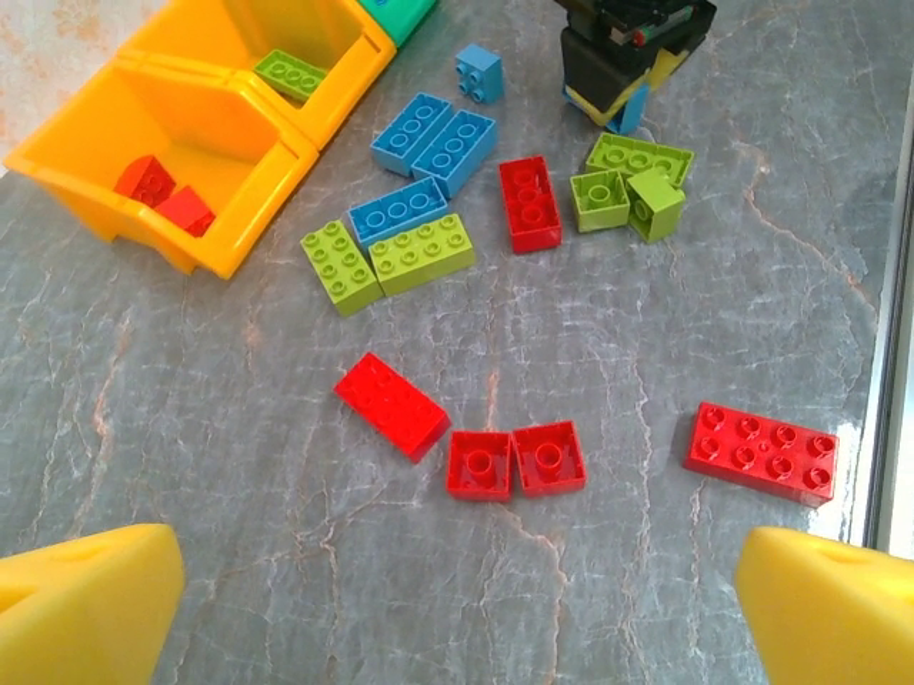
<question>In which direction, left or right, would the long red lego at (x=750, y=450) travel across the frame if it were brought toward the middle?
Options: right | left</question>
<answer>left</answer>
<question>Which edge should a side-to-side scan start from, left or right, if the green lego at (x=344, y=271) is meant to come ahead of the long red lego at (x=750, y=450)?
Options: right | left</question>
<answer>left</answer>
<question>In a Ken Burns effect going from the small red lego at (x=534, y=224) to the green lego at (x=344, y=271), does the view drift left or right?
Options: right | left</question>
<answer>left</answer>
